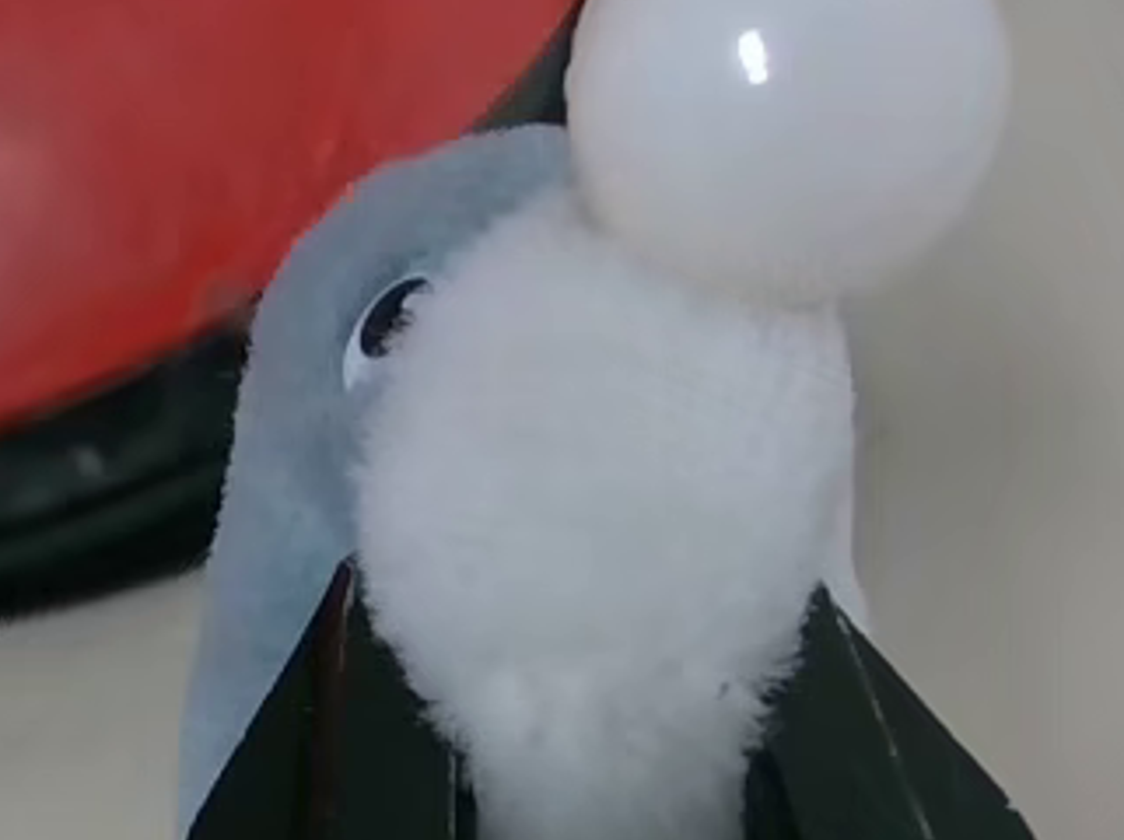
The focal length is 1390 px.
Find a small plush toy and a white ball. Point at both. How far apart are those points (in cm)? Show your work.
Small plush toy: at (547, 386), depth ≈ 6.9 cm
White ball: at (789, 78), depth ≈ 6.4 cm
Offset across the image ≈ 1.8 cm
Depth offset = 6.9 − 6.4 = 0.5 cm
Distance = √(offset across the image² + depth offset²) = √(1.8² + 0.5²) = 1.9 cm
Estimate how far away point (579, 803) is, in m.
0.066
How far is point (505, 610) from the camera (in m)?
0.067
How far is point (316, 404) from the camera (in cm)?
8.8
